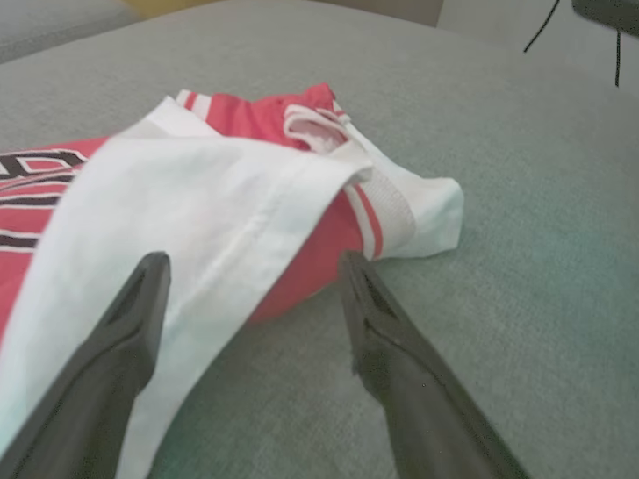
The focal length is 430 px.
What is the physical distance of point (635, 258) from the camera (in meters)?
0.240

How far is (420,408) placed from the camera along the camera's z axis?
7.3 cm

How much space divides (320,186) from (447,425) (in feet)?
0.240

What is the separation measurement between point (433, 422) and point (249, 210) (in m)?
0.074

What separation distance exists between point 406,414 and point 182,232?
0.075 m

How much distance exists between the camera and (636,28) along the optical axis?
16.3 cm

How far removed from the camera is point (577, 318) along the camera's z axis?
0.200 m

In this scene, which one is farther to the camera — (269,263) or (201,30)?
(201,30)

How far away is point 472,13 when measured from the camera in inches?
36.66

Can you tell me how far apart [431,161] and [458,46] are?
0.759ft

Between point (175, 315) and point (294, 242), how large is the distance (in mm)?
38

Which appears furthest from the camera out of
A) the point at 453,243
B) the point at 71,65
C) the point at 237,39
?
the point at 237,39

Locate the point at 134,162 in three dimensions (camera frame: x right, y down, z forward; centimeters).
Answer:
(-5.5, -2.3, 12.2)

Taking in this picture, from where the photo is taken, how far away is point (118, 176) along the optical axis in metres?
0.119

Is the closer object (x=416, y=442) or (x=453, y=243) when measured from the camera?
(x=416, y=442)

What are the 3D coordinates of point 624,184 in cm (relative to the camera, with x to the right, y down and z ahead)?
(18.3, -3.3, 28.5)

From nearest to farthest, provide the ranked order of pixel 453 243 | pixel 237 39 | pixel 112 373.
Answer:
1. pixel 112 373
2. pixel 453 243
3. pixel 237 39

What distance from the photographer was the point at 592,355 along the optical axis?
188 mm

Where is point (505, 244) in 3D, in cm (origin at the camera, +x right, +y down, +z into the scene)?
(8.8, 0.2, 22.2)

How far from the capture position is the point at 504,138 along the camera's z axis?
0.297m

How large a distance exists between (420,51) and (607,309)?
0.917ft

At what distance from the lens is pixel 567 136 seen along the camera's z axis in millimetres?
317

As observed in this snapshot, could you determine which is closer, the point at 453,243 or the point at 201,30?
the point at 453,243
